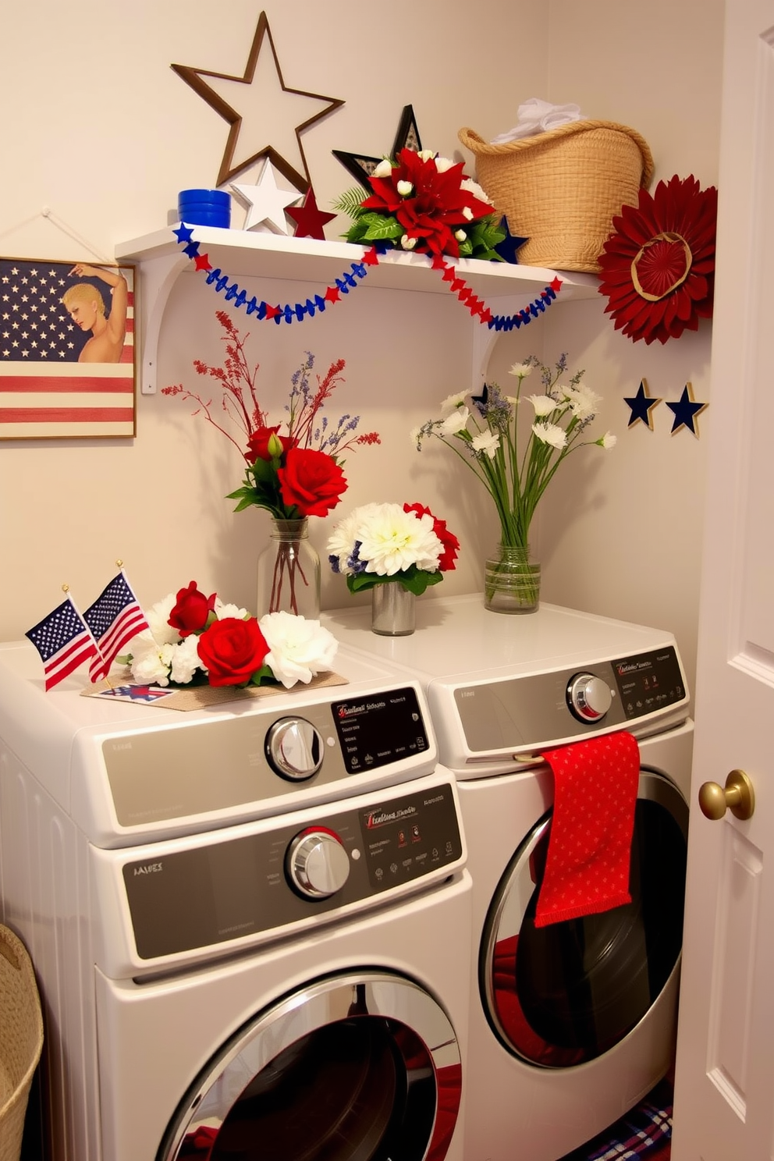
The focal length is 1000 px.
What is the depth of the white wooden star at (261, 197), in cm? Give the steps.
Endpoints: (267, 158), (267, 230)
Real span ≈ 12.8 cm
Span in pixels = 230 − 158 = 72 px
Distance from the camera = focal length × real span ÷ span in pixels = 1000 × 12.8 ÷ 72 = 177.8 cm
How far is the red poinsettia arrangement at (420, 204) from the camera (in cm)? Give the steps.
Endpoints: (338, 206), (502, 227)
Real span ≈ 29.1 cm
Span in pixels = √((502 − 338)² + (227 − 206)²) = 165 px
Distance from the camera = focal length × real span ÷ span in pixels = 1000 × 29.1 ÷ 165 = 176.4 cm
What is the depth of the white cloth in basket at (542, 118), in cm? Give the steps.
Endpoints: (491, 142), (581, 112)
Real span ≈ 18.6 cm
Span in pixels = √((581 − 491)² + (142 − 112)²) = 95 px
Distance from the camera = focal length × real span ÷ span in pixels = 1000 × 18.6 ÷ 95 = 195.8 cm
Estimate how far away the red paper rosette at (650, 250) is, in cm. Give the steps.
Endpoints: (660, 180), (660, 343)
Real span ≈ 31.2 cm
Span in pixels = 343 − 180 = 163 px
Distance from the camera = focal length × real span ÷ span in pixels = 1000 × 31.2 ÷ 163 = 191.4 cm
